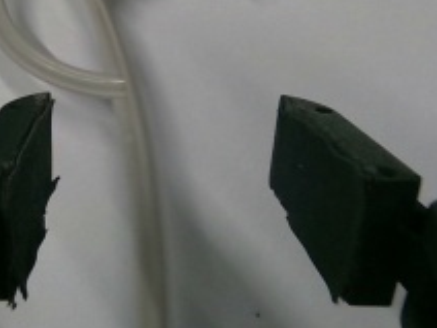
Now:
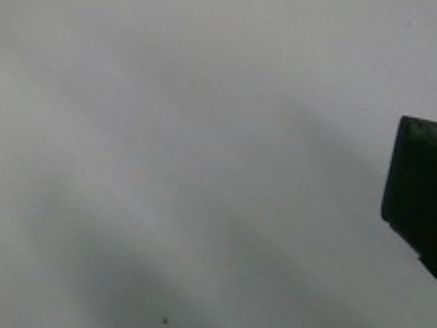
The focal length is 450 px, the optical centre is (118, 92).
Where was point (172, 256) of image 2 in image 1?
[264, 256]
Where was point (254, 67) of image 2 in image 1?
[353, 79]
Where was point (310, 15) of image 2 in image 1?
[414, 29]
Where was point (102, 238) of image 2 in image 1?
[197, 232]
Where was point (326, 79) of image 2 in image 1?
[430, 96]
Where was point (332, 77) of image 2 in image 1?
out of view
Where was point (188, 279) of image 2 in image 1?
[280, 279]
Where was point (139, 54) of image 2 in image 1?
[236, 61]
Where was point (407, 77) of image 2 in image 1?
out of view
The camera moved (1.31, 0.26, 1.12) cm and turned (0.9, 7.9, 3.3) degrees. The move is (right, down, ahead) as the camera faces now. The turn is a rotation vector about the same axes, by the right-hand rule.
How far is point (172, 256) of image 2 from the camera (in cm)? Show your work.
Same point in image 1: (264, 256)
Lens distortion: small
Corrected for the turn = (264, 256) rotated by (-0.9, -7.9, -3.3) degrees = (208, 251)
Disparity in x = 208 - 172 = 36 px
Pixels from centre = 208 - 118 = 90 px
Depth = (focal length · move right - pixels from centre · move ahead) / disparity = (450 · 1.31 - 90 · 1.12) / 36 = (589.5 - 100.8) / 36 = 488.7 / 36 = 13.6 cm
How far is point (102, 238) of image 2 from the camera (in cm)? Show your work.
Same point in image 1: (197, 232)
Lens distortion: small
Corrected for the turn = (197, 232) rotated by (-0.9, -7.9, -3.3) degrees = (142, 235)
Disparity in x = 142 - 102 = 40 px
Pixels from centre = 142 - 118 = 24 px
Depth = (focal length · move right - pixels from centre · move ahead) / disparity = (450 · 1.31 - 24 · 1.12) / 40 = (589.5 - 26.88) / 40 = 562.62 / 40 = 14.1 cm
